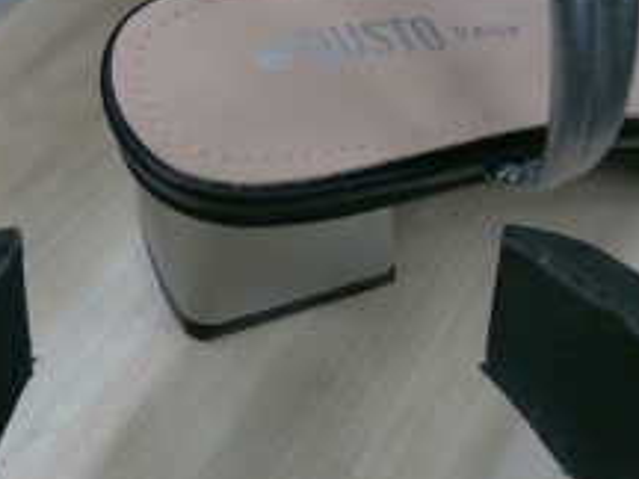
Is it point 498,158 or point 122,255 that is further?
point 122,255

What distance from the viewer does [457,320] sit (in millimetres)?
154

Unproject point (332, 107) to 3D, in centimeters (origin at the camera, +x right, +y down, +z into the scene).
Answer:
(0.2, -2.4, 12.0)

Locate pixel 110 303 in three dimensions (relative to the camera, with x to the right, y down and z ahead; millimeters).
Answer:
(-49, 15, 147)

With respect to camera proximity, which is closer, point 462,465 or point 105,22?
point 462,465

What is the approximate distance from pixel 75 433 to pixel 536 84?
0.393 feet

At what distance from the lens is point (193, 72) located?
0.12 meters

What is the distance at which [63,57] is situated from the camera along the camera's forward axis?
181 millimetres

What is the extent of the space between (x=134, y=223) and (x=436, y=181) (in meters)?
0.08

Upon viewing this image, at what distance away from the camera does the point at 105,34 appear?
187mm

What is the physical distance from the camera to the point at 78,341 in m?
0.14

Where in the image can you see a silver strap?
[590,7]

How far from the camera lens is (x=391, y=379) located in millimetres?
147

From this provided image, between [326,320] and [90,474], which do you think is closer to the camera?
[90,474]

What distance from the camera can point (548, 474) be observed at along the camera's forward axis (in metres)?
0.14

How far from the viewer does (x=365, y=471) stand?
0.449 ft

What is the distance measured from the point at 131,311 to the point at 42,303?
2.2cm

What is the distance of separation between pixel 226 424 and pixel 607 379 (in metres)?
0.08
